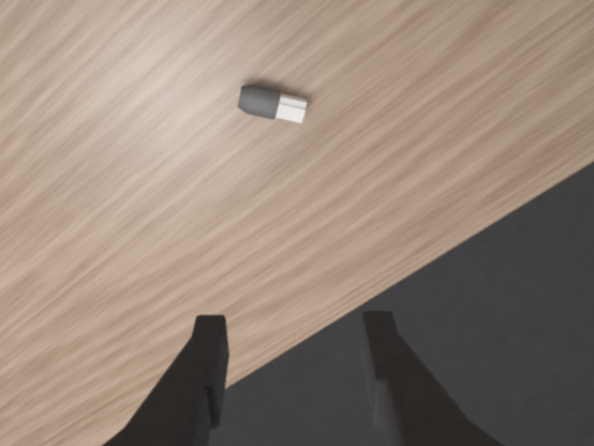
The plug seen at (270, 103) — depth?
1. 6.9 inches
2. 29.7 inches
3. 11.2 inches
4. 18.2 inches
3
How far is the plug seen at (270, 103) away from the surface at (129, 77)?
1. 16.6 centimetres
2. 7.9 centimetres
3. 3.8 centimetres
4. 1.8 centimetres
2
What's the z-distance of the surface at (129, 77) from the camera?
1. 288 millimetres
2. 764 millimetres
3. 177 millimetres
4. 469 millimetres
1
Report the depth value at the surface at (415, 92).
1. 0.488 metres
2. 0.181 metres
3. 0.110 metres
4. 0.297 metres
4
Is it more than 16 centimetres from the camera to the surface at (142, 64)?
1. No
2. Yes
2
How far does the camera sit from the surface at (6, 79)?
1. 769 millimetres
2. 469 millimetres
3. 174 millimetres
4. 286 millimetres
4
